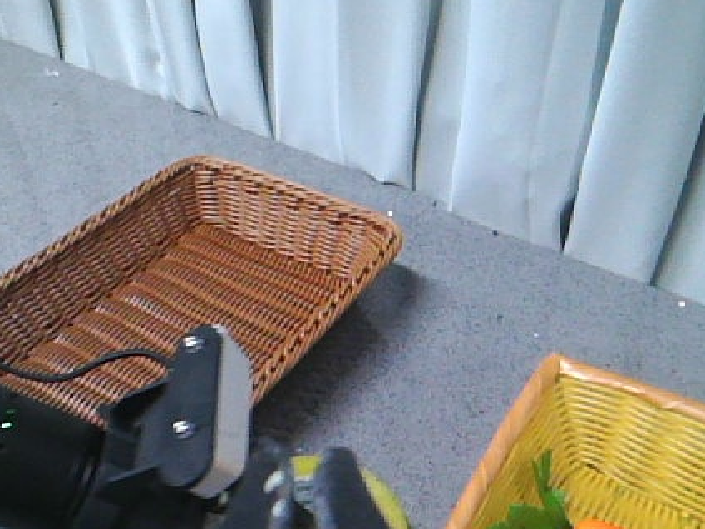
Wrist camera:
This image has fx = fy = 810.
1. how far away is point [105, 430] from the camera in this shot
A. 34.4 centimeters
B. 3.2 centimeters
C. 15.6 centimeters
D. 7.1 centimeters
A.
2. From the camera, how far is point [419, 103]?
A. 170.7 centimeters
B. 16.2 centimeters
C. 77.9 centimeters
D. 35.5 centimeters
C.
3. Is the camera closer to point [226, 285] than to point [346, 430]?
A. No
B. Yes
A.
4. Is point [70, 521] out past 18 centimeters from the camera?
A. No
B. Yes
B.
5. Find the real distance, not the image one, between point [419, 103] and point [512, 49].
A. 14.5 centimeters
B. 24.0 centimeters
A.
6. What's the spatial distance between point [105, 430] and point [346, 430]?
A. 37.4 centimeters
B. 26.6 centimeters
B.
